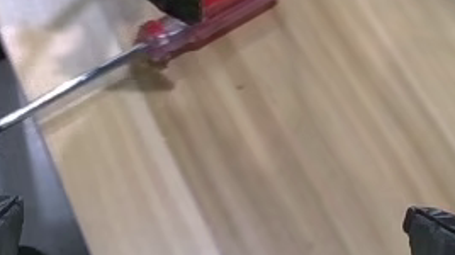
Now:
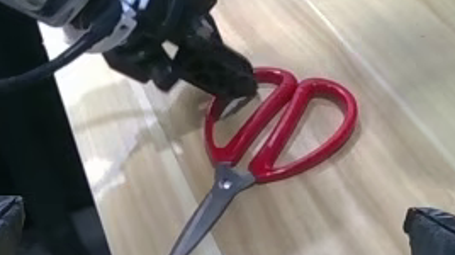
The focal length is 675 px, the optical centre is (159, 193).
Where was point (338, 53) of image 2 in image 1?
out of view
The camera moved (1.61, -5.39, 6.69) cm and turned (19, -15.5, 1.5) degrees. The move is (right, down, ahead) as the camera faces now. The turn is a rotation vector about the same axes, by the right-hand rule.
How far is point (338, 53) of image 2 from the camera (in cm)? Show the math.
In image 1: out of view, so can't triangulate
Depth by eye ≈ 43.8 cm
